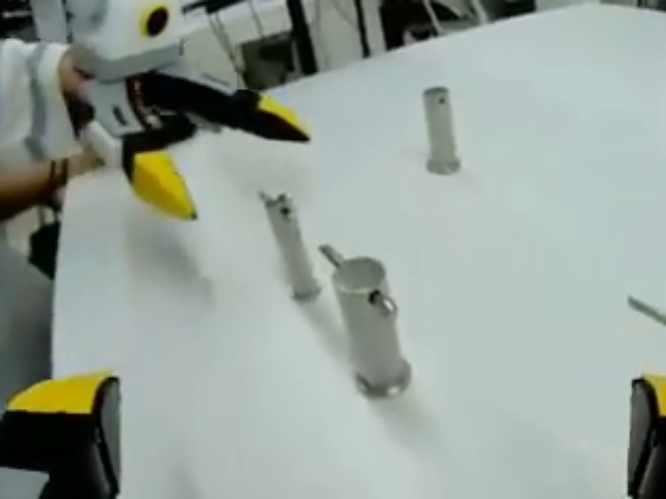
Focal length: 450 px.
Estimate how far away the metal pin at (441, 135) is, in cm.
34.5
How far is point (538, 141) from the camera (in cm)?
36.4
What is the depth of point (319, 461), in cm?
15.6
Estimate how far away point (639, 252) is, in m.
0.223
